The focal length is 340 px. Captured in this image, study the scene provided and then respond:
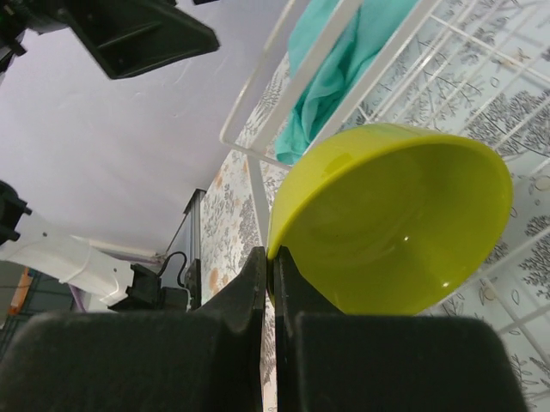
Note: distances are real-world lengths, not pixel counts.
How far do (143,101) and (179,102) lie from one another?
0.07 metres

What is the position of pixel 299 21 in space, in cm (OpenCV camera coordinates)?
(3.6, -28.3, 50.4)

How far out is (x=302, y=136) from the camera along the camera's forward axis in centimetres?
40.6

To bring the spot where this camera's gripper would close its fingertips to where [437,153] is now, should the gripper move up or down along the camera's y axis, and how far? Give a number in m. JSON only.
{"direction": "up", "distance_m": 0.045}

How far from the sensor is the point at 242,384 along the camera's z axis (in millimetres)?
56

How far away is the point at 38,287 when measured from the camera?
229.0 centimetres

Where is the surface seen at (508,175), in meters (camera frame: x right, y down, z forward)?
(0.089, -0.013, 0.128)

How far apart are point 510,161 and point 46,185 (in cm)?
87.6

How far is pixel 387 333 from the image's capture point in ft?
0.11

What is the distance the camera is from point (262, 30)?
616 mm

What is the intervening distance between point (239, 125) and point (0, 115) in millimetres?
460

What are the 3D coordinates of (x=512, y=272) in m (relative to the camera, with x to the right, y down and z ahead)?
(0.140, 0.037, 0.197)

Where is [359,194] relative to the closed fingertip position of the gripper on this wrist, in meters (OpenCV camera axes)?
(0.046, -0.027, 0.030)

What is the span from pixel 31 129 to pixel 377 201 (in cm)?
74.9

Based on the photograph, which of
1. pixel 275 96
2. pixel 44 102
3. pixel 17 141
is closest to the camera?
pixel 275 96

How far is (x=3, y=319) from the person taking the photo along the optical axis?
3.415 ft

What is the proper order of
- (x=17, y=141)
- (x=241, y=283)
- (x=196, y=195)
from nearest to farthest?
(x=241, y=283) → (x=17, y=141) → (x=196, y=195)

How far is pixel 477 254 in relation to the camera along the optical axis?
0.522 feet

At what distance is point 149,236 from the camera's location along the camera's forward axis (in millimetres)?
947

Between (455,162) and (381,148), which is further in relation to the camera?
(455,162)

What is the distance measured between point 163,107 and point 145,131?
0.07 m

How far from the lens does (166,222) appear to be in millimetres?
924

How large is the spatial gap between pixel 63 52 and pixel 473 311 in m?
0.71

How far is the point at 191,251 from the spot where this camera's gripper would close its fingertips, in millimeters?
650

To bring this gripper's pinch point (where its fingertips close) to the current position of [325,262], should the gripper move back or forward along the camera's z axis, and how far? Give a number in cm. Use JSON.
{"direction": "forward", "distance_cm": 3.9}

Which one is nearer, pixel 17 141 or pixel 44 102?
pixel 44 102

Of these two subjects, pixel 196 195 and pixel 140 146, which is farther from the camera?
pixel 196 195
